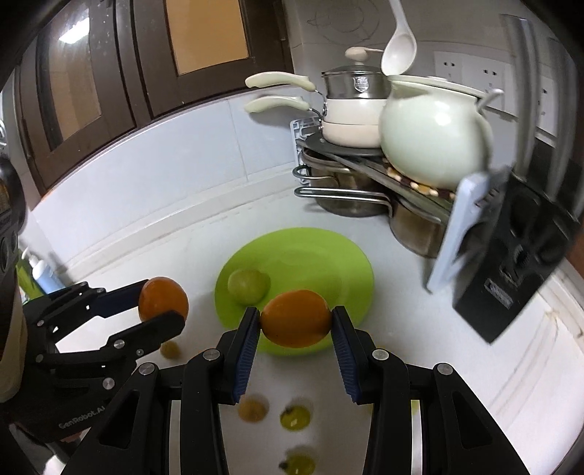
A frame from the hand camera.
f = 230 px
Question: distance from the surface at 329,384 to the surface at 393,219? I need it in mm. Use a full sentence.
Answer: The distance of the surface at 329,384 from the surface at 393,219 is about 273 mm.

Question: From where the camera is, is the surface at 415,186 the more distant one compared to the surface at 393,219? True or false?
Answer: false

Question: What's the depth to the surface at 329,384? I need it in mm. Use a full sentence.
Answer: The surface at 329,384 has a depth from the camera of 208 mm.

Question: Depth of the surface at 169,366 from the viewer? I need it in mm. Use a full sentence.
Answer: Along the camera's viewing axis, the surface at 169,366 is 237 mm out.

Question: Which one's nearer, the surface at 410,231 or the surface at 145,328? Use a full sentence.
Answer: Of the surface at 145,328 and the surface at 410,231, the one nearer the lens is the surface at 145,328.

